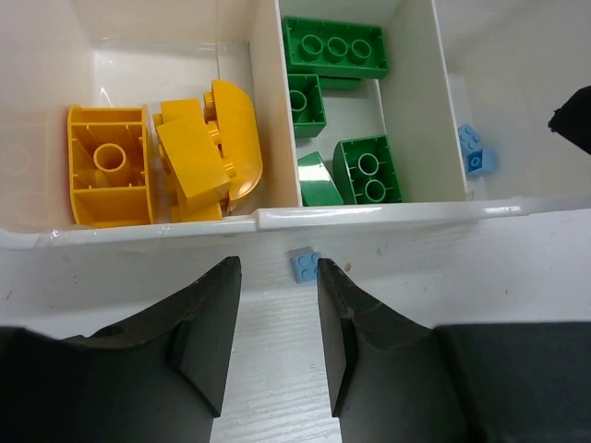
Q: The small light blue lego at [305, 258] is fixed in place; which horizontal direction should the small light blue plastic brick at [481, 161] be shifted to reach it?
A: left
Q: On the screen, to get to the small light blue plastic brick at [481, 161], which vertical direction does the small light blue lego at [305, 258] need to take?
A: up
